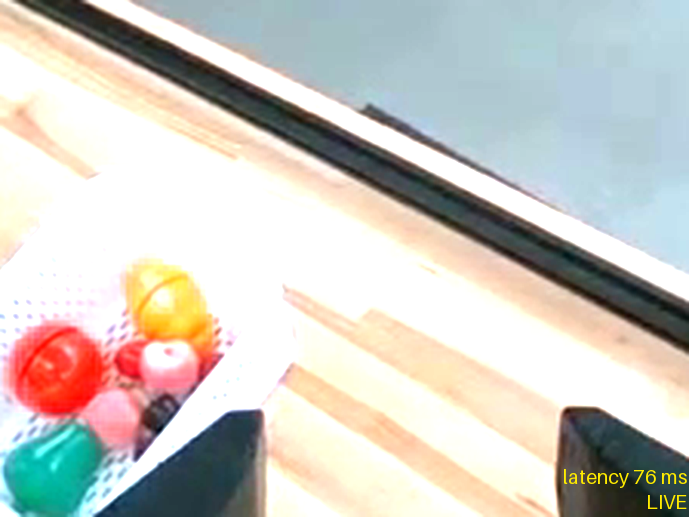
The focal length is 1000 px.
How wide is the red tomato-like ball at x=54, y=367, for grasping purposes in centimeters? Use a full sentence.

The physical width of the red tomato-like ball at x=54, y=367 comes out to 5.2 cm.

